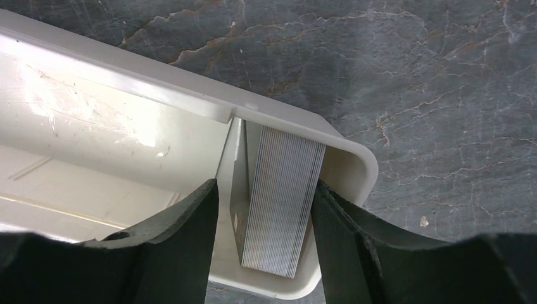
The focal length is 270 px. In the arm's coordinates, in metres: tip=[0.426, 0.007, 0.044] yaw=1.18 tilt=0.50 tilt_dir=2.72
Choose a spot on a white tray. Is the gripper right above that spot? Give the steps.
White tray: at (158, 83)
Where the gripper would land: (264, 183)
Gap right in the image ≈ -0.040 m
Gap up in the image ≈ 0.057 m
Image right, in the arm's axes = (cos(yaw), sin(yaw)) = (cos(1.18), sin(1.18)) = (0.381, 0.925)
Image up, in the arm's axes = (-sin(yaw), cos(yaw)) = (-0.925, 0.381)
Move = gap right * image right + gap up * image up = -0.040 * (0.381, 0.925) + 0.057 * (-0.925, 0.381) = (-0.068, -0.015) m
Target = tip + move = (0.426, 0.007) + (-0.068, -0.015) = (0.358, -0.008) m
Distance to move = sqrt((-0.068)^2 + (-0.015)^2) = 0.070 m
Lined up (within 0.02 m)? 0.070 >= 0.02, so no
